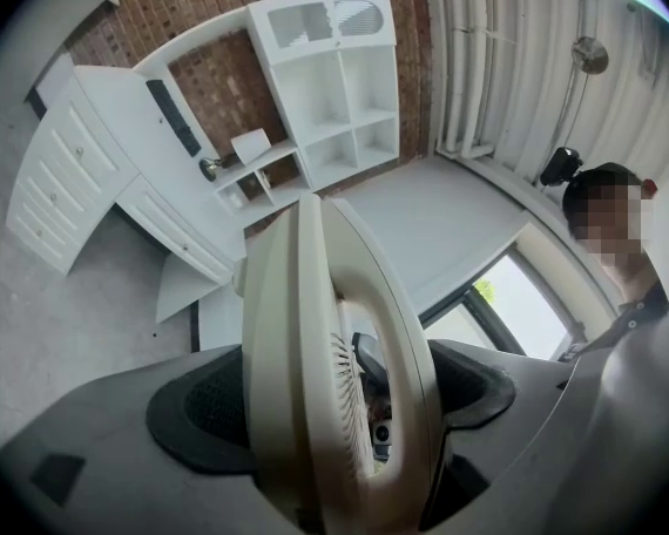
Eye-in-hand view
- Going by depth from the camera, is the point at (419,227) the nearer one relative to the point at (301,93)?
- no
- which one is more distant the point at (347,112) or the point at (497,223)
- the point at (497,223)
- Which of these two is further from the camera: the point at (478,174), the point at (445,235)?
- the point at (478,174)
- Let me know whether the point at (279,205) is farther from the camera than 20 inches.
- yes
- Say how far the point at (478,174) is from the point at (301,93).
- 65.4 inches
